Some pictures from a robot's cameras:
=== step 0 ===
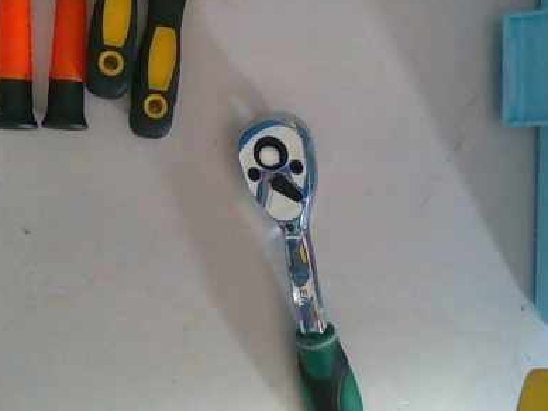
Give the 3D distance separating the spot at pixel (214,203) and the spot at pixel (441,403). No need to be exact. Best guess: 15 cm.
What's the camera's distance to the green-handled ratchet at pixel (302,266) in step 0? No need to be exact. Roughly 22 cm.
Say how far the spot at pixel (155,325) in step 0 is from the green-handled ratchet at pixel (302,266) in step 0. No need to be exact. That's roughly 6 cm.
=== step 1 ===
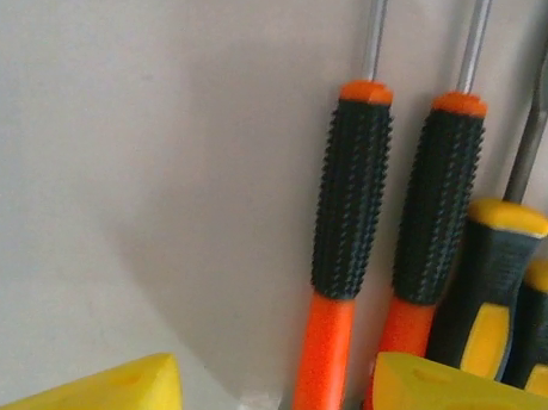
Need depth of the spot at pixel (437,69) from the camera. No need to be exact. 10 cm from the camera.
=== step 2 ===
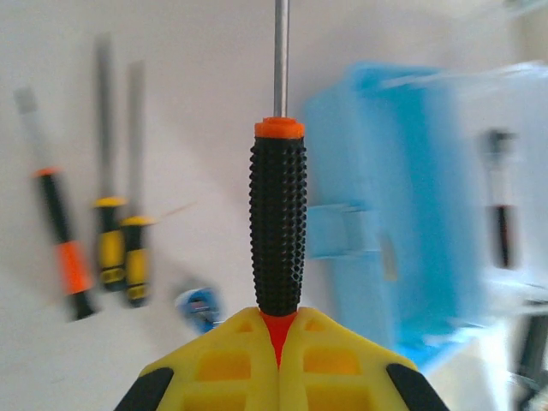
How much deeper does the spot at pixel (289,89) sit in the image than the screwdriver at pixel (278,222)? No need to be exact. About 24 cm.
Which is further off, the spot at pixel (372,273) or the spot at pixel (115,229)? The spot at pixel (372,273) is the more distant one.
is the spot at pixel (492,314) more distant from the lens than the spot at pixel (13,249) yes
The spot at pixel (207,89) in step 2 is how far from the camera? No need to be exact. Close to 27 cm.
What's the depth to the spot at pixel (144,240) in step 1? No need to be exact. It's roughly 11 cm from the lens.
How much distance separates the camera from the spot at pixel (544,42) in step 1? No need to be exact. It's 10 cm away.
